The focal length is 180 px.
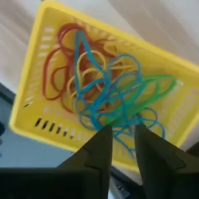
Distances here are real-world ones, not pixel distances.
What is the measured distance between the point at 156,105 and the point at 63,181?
7.24 inches

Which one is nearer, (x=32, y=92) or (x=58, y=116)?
(x=32, y=92)

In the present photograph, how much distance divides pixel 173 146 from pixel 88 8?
0.506 ft

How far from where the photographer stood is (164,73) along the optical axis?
19.3 cm

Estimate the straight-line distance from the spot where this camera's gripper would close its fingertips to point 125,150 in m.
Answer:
0.091

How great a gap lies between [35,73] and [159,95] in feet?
0.425

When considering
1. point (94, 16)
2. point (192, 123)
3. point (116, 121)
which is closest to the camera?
point (192, 123)

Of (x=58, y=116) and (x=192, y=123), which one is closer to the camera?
(x=192, y=123)

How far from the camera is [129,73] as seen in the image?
19.0 cm

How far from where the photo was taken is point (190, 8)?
0.570 feet

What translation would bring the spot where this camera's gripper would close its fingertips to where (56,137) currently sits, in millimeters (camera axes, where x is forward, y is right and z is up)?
(66, -57, -17)

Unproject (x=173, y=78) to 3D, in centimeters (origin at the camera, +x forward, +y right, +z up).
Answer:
(19.3, 8.1, 2.3)

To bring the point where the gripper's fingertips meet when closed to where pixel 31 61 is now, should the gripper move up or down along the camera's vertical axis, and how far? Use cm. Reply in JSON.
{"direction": "up", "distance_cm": 4.9}

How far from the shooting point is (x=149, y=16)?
0.583ft

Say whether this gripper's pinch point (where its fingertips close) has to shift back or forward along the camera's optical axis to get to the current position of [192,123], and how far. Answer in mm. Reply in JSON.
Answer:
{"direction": "forward", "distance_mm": 50}

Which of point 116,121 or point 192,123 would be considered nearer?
point 192,123

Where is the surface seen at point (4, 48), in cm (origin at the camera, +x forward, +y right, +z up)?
(19.2, -9.9, 5.3)

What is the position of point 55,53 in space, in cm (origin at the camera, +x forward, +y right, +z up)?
(17.3, -4.2, 4.4)

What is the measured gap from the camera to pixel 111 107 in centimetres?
20.3

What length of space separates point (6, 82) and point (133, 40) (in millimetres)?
150

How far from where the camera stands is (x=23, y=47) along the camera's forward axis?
191 millimetres

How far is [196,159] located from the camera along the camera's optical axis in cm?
6.4

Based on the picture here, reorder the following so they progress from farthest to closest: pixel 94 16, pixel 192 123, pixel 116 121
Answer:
pixel 116 121
pixel 94 16
pixel 192 123

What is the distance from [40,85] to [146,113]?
12.0cm

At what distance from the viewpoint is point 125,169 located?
0.801 feet

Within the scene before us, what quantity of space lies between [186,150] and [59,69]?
0.195 m

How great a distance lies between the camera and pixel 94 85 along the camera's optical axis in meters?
0.196
